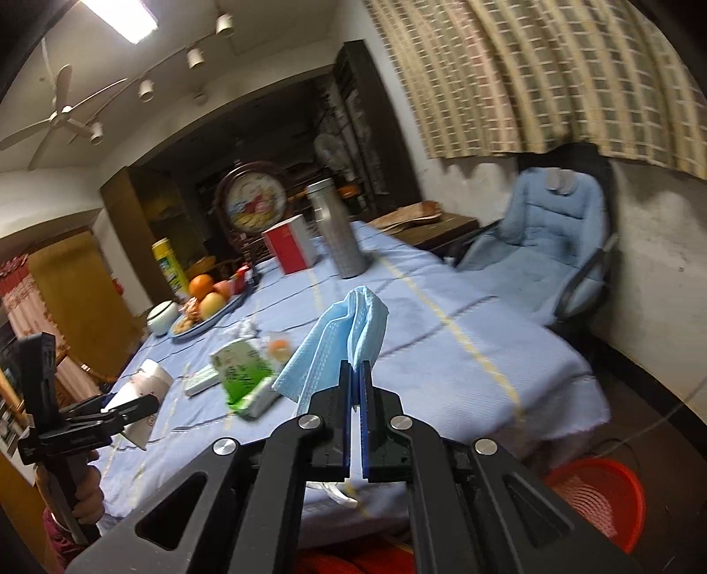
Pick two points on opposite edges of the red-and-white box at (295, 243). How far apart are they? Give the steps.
True size ≈ 12.5 cm
Edge pixels: (270, 253), (311, 238)
Size in pixels = √((311 - 270)² + (253 - 238)²) = 44 px
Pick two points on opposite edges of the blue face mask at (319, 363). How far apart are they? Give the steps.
True size ≈ 7.2 cm
Edge pixels: (284, 395), (385, 305)
Size in pixels = √((385 - 284)² + (395 - 305)²) = 135 px
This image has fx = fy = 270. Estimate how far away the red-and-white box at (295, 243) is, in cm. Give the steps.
Depth = focal length · true size / size in pixels = 270 · 12.5 / 44 = 76.7 cm
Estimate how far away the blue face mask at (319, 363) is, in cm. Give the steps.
Depth = focal length · true size / size in pixels = 270 · 7.2 / 135 = 14.4 cm
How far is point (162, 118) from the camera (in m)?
1.698
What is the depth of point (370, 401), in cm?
9.1
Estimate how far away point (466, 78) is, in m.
0.739
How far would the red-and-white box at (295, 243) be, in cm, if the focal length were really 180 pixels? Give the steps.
Depth = focal length · true size / size in pixels = 180 · 12.5 / 44 = 51.1 cm
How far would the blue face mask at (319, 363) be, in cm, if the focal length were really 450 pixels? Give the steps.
Depth = focal length · true size / size in pixels = 450 · 7.2 / 135 = 24.0 cm
